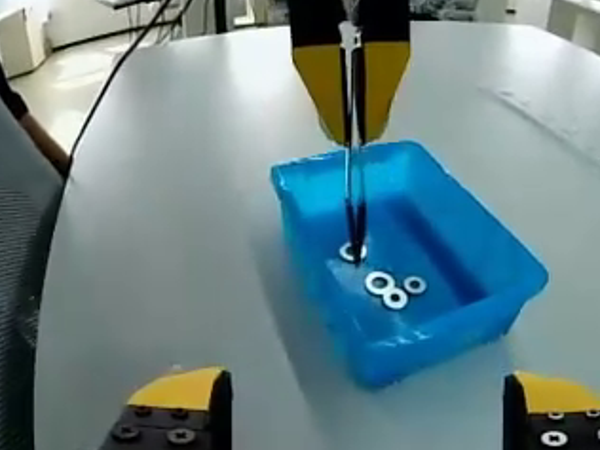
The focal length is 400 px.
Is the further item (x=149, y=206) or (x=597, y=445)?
(x=149, y=206)

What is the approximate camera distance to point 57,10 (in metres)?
3.489

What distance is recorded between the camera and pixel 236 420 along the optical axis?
19.9 centimetres

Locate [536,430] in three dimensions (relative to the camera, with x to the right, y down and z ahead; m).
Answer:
(0.048, 0.045, 0.067)

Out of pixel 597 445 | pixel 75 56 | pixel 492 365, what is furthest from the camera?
pixel 75 56

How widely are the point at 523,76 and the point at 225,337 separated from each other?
0.657 m

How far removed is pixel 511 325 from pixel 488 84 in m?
0.479

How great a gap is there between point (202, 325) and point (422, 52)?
650 mm

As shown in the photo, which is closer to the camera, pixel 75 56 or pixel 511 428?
pixel 511 428

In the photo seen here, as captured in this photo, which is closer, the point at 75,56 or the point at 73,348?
the point at 73,348

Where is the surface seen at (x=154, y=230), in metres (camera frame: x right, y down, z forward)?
(-0.121, 0.006, 0.319)

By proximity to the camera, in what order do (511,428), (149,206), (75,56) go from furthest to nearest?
(75,56) → (149,206) → (511,428)

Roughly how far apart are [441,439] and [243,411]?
0.348 feet

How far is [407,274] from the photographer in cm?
27.0

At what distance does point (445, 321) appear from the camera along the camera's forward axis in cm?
18.1

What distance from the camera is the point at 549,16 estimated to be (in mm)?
2407

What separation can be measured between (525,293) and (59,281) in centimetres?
32.2

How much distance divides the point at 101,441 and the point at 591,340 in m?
0.311

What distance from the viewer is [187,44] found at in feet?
2.519

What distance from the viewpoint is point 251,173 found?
37.7 centimetres

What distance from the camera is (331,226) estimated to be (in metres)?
0.312

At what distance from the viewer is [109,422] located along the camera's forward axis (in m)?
0.194

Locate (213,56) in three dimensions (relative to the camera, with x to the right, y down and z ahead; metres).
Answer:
(-0.170, -0.307, 0.690)
